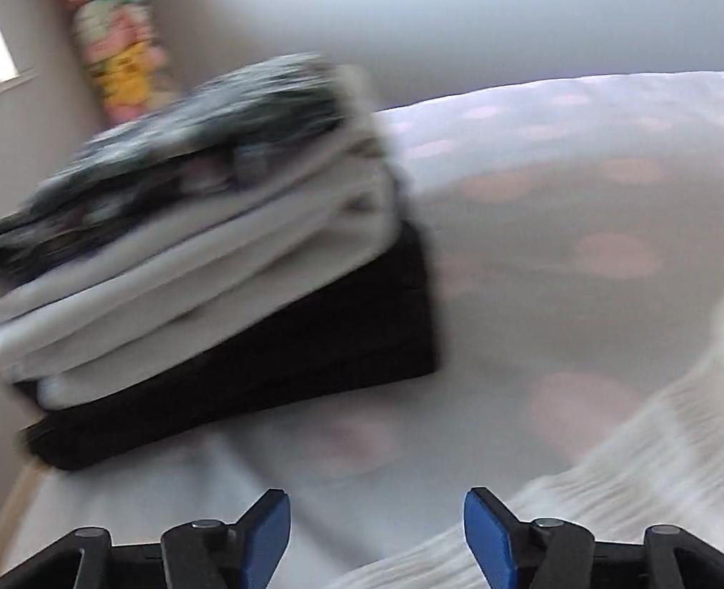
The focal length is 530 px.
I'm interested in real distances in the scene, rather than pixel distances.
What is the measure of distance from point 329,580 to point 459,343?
19.2 centimetres

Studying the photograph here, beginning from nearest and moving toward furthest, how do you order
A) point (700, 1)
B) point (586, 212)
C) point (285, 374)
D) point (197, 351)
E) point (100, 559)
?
1. point (100, 559)
2. point (197, 351)
3. point (285, 374)
4. point (586, 212)
5. point (700, 1)

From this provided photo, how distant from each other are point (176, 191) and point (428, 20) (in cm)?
161.5

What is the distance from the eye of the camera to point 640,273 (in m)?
0.38

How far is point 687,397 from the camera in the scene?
0.904ft

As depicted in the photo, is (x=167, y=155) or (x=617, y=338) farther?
(x=617, y=338)

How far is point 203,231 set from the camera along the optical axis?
263 mm

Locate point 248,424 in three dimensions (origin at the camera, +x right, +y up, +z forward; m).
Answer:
(-0.082, -0.091, 0.367)

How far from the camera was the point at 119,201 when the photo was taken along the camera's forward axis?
0.26 m

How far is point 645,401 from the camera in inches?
11.16

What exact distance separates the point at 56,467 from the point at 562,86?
0.97m

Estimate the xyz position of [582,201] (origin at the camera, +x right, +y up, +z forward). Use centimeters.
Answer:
(21.9, 9.9, 49.7)

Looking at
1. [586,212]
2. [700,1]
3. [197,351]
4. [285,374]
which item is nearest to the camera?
[197,351]

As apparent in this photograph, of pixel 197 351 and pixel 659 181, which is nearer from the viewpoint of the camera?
pixel 197 351

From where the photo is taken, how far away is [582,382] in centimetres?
31.1

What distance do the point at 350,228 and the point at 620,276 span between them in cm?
23.7

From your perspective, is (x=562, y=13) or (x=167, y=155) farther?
(x=562, y=13)

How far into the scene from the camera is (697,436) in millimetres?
251

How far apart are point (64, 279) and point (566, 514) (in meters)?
0.30

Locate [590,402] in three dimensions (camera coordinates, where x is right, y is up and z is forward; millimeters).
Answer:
(138, -62, 297)

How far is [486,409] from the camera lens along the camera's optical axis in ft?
1.04

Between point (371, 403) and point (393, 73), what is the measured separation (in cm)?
158.2

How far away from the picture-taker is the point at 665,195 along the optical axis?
0.47 metres
